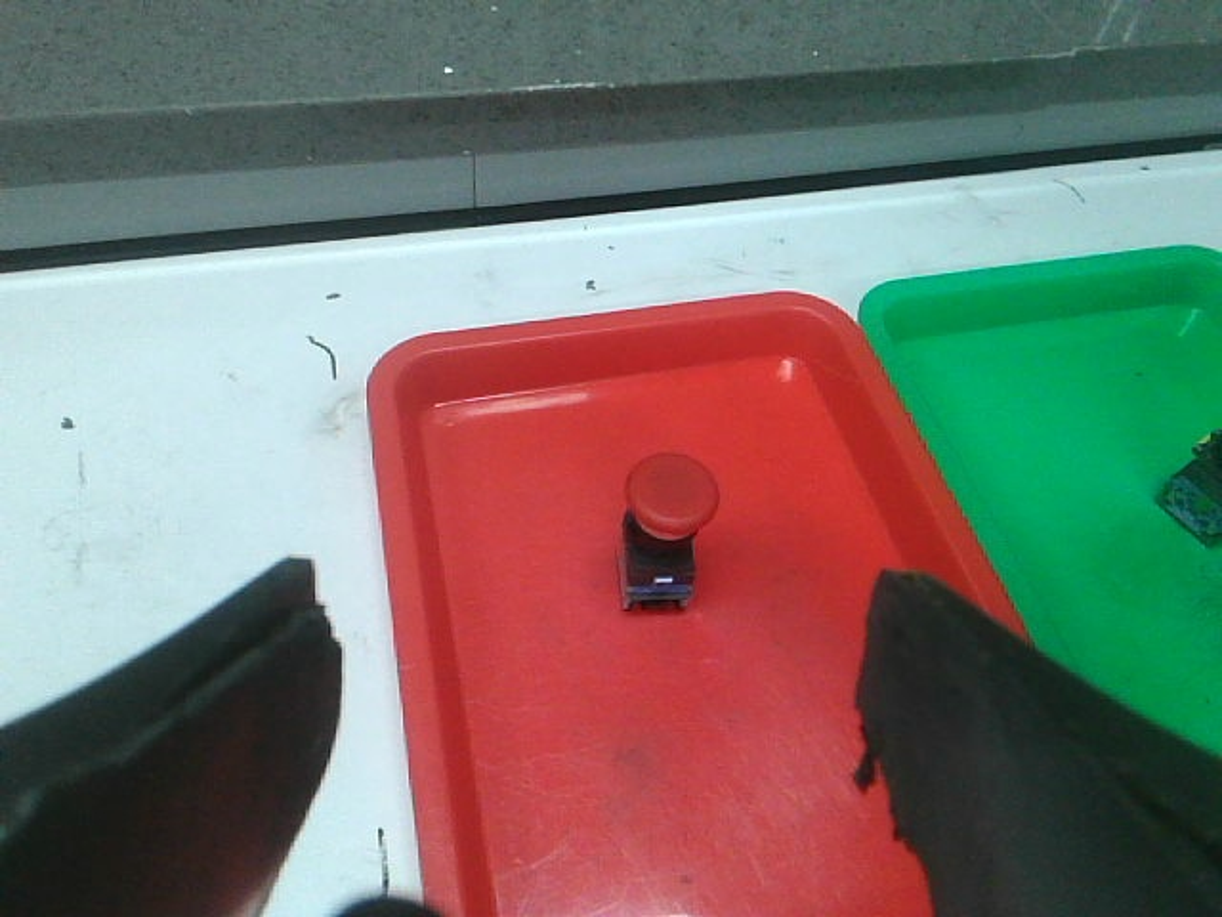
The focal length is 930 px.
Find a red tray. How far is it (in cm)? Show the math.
Location: (617, 763)
Edge pixels: (399, 655), (1000, 586)
Size in pixels = √((1000 − 399)² + (655 − 586)²) = 605 px
Real size ≈ 25.9 cm
Distance = focal length × real size ÷ size in pixels = 930 × 25.9 ÷ 605 = 39.8 cm
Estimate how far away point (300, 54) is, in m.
0.504
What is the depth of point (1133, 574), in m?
0.456
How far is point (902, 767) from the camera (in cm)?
10.1
